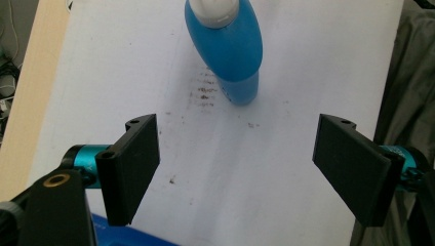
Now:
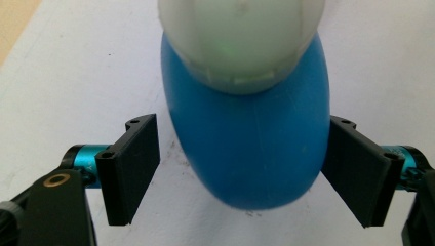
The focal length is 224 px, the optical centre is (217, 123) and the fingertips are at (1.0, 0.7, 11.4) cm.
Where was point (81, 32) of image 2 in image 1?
[105, 32]
